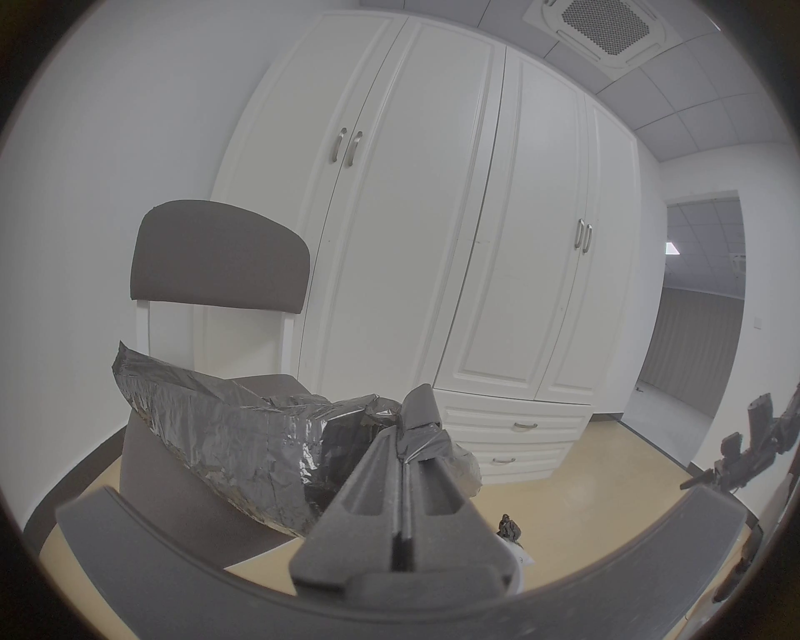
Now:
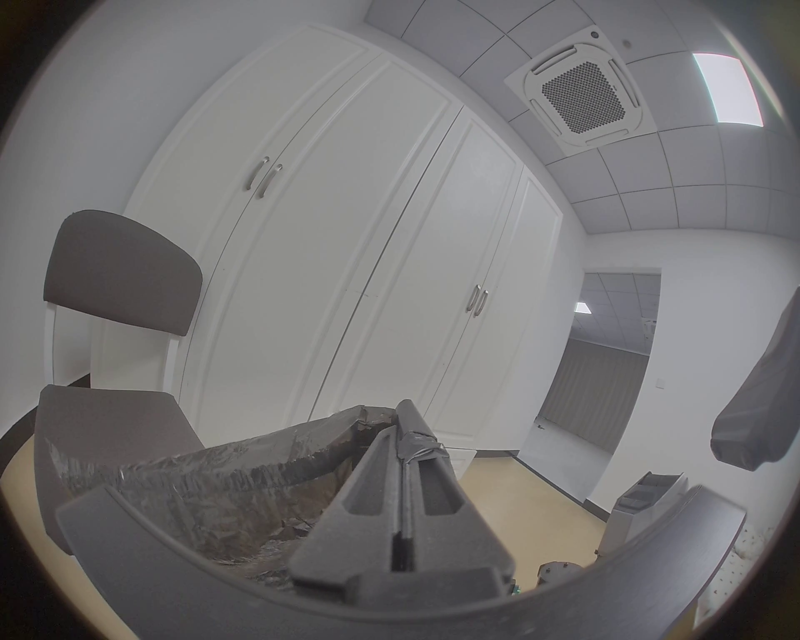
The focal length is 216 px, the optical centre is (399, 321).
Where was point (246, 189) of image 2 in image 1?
[333, 161]
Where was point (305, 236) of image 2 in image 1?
[405, 192]
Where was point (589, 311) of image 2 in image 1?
[677, 252]
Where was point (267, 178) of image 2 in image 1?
[350, 147]
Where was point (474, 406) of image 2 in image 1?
[593, 355]
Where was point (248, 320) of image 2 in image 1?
[364, 285]
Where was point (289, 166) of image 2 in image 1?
[370, 132]
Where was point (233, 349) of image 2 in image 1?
[351, 318]
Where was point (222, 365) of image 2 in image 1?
[341, 337]
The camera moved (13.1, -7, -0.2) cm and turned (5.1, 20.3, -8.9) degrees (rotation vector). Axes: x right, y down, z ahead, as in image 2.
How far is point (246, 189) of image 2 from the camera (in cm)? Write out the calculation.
Same point in image 1: (333, 161)
Lens distortion: too large to triangulate
Estimated depth ≈ 44.4 cm
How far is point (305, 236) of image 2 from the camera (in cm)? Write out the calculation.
Same point in image 1: (405, 192)
Lens distortion: too large to triangulate
Estimated depth ≈ 53.1 cm
